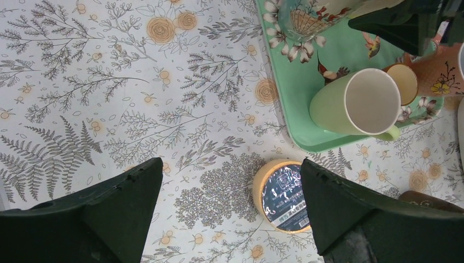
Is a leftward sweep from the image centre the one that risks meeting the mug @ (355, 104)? no
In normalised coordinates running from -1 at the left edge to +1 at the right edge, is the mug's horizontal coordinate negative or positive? positive
